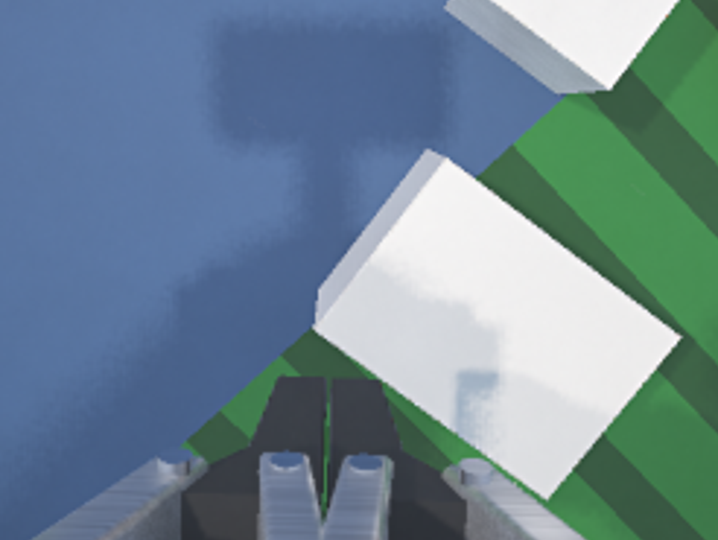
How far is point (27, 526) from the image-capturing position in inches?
11.60

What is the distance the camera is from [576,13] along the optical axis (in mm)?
204

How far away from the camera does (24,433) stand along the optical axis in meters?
0.286

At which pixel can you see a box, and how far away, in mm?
[488,325], 226 mm

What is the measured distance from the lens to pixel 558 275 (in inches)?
8.79

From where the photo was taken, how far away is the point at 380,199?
269mm

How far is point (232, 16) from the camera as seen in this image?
252 millimetres

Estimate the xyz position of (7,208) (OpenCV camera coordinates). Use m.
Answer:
(-0.134, -0.024, 0.266)

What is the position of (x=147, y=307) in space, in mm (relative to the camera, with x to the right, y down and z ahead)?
(-82, 14, 276)

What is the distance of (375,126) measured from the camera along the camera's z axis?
26.2cm

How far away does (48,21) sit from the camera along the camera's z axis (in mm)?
251
